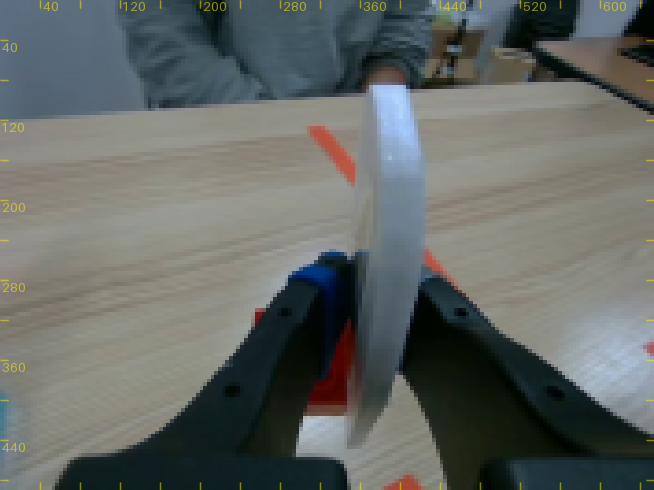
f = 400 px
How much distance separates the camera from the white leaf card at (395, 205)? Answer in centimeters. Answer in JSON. {"answer_cm": 9.3}
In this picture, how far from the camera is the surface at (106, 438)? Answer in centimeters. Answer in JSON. {"answer_cm": 18.6}
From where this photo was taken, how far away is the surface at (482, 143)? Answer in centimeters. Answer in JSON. {"answer_cm": 44.9}
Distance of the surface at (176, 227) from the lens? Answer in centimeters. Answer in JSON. {"answer_cm": 28.8}
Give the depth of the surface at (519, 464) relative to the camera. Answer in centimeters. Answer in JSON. {"answer_cm": 5.5}
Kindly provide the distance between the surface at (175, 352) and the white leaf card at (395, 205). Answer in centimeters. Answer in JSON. {"answer_cm": 17.5}
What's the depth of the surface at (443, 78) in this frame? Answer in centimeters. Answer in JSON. {"answer_cm": 180.1}
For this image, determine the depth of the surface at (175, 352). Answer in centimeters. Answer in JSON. {"answer_cm": 22.2}
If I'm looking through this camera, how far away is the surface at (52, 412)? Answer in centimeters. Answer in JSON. {"answer_cm": 19.1}
